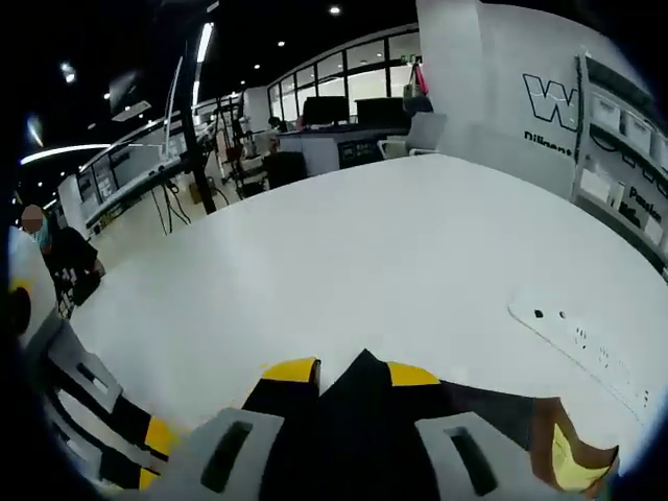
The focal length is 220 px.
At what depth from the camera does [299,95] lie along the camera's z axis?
407.4 centimetres

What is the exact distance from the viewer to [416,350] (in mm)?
137

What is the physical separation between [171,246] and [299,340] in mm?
302

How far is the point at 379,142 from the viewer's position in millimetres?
1823

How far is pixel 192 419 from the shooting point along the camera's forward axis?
92 millimetres

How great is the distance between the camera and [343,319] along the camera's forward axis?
0.538 feet

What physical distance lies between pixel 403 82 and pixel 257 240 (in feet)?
11.226

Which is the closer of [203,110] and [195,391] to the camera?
[195,391]

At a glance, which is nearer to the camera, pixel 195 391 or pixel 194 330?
pixel 195 391

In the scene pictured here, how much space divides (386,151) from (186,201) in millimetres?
3589

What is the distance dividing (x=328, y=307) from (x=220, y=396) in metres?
0.110

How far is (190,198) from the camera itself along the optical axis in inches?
128.85

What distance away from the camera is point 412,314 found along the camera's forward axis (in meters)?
0.163

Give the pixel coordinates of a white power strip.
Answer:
(585, 339)

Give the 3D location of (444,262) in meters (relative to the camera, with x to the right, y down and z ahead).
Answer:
(0.100, 0.001, 0.210)

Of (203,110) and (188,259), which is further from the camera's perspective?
(203,110)

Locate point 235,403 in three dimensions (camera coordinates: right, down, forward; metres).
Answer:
(-0.072, 0.092, 0.108)

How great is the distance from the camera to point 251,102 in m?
4.409
